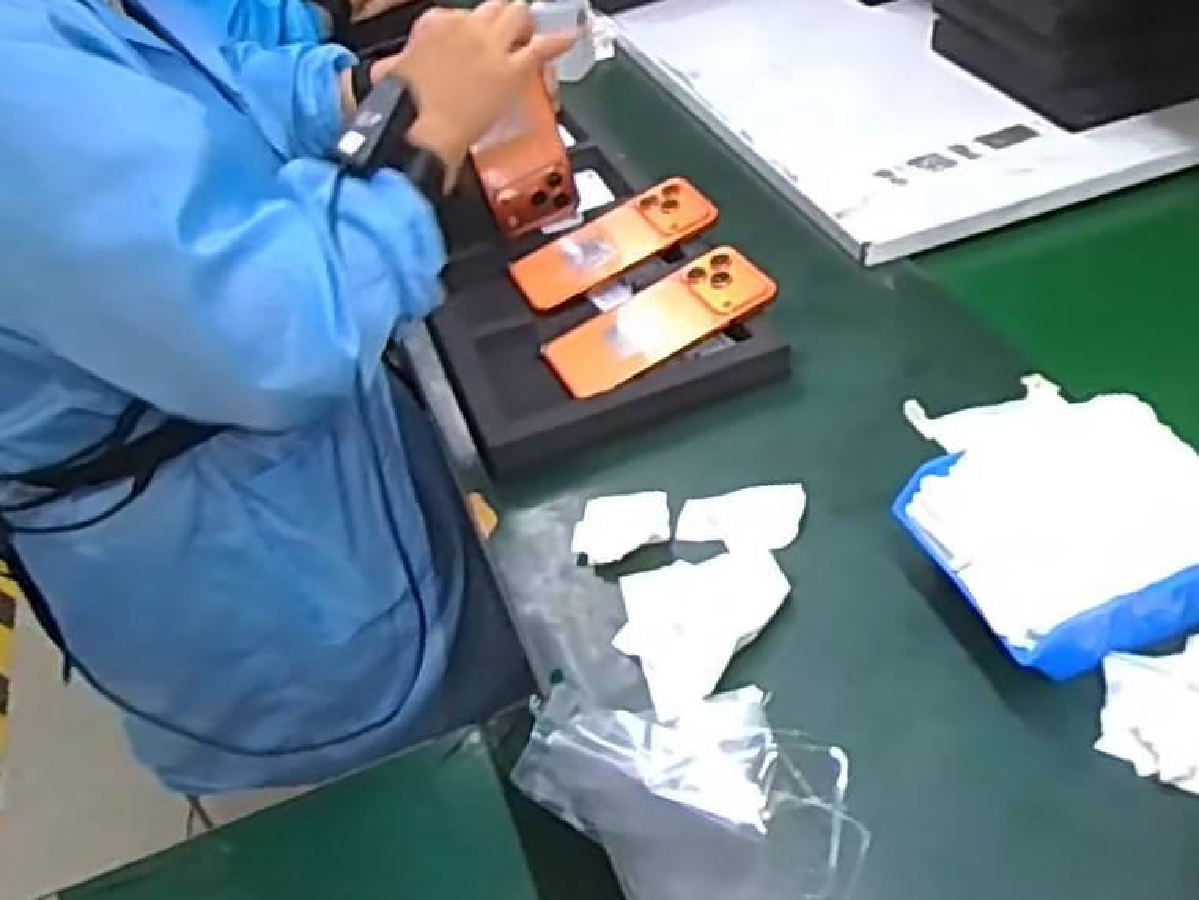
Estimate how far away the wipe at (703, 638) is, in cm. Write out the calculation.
Opposite edges: (620, 652), (772, 554)
True size parallel to the image plane ≈ 10.4 cm
Size in the image = √((772 − 620)² + (652 − 554)²) = 181 px
Focal length ≈ 1080 px
Distance = focal length × true size / size in the image = 1080 × 10.4 / 181 = 62.1 cm
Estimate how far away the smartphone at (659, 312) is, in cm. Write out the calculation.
Opposite edges: (557, 378), (757, 266)
True size parallel to the image plane ≈ 17.0 cm
Size in the image = √((757 − 557)² + (378 − 266)²) = 229 px
Distance = focal length × true size / size in the image = 1080 × 17.0 / 229 = 80.2 cm
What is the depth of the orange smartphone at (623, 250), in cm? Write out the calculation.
Opposite edges: (520, 293), (705, 194)
True size parallel to the image plane ≈ 17.1 cm
Size in the image = √((705 − 520)² + (293 − 194)²) = 210 px
Distance = focal length × true size / size in the image = 1080 × 17.1 / 210 = 87.9 cm
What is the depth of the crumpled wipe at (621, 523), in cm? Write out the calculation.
Opposite edges: (573, 528), (671, 528)
True size parallel to the image plane ≈ 6.2 cm
Size in the image = 671 − 573 = 98 px
Distance = focal length × true size / size in the image = 1080 × 6.2 / 98 = 68.3 cm
